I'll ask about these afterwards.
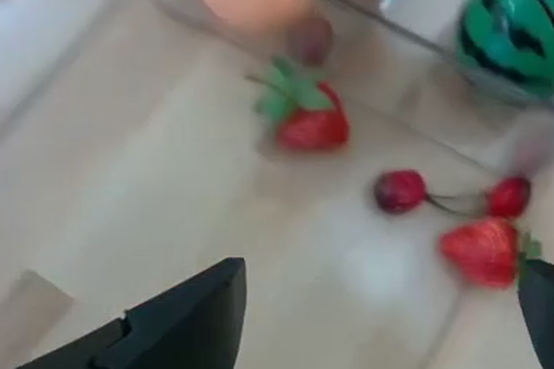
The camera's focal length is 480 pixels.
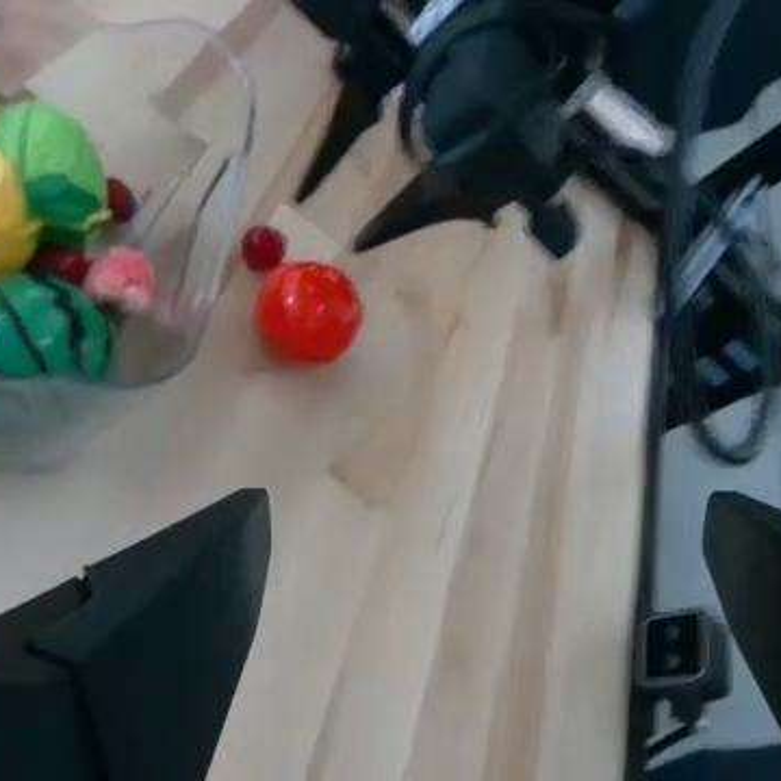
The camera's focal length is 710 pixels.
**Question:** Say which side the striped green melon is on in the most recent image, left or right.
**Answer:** left

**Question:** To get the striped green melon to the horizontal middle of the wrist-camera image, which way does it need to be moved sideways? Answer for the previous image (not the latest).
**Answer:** left

